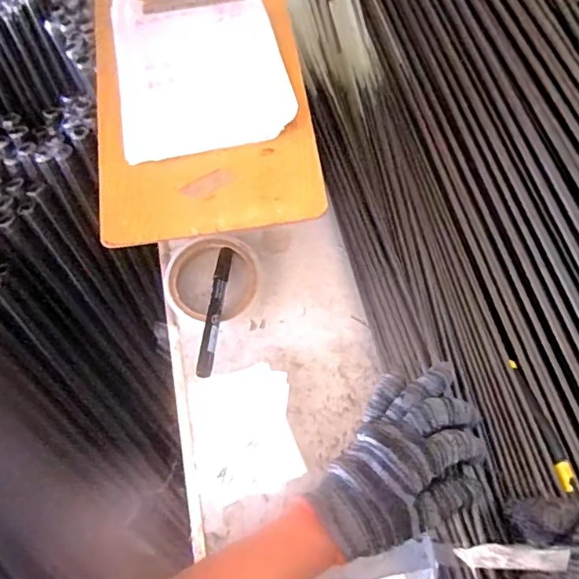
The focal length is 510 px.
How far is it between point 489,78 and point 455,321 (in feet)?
0.991

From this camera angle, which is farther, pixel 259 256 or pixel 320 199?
pixel 259 256

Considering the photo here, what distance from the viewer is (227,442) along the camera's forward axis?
0.476m

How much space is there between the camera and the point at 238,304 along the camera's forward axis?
518 millimetres

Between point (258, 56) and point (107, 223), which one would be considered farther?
point (258, 56)

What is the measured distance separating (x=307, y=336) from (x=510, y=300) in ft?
0.664

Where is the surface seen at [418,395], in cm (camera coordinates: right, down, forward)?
(10.5, 8.5, 41.2)

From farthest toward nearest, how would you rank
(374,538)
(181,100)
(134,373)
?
(134,373), (181,100), (374,538)

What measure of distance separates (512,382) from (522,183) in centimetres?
21.1

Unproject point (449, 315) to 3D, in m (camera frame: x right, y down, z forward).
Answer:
(0.153, 0.025, 0.486)

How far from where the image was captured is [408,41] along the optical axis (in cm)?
61.5

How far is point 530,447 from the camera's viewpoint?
1.448ft

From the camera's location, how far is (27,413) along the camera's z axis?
69.3 centimetres

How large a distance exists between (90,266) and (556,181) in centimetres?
62.2

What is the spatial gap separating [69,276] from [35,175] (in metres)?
0.143

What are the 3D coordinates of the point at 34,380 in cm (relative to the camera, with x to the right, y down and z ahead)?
(-34.0, 12.2, 70.5)

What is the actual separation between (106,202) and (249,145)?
0.134 metres

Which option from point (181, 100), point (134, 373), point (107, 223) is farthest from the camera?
point (134, 373)

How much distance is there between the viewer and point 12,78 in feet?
2.203

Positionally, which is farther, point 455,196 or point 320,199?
point 455,196

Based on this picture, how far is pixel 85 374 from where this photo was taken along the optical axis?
791 mm

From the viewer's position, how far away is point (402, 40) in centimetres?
61.5

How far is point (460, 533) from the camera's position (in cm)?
39.1
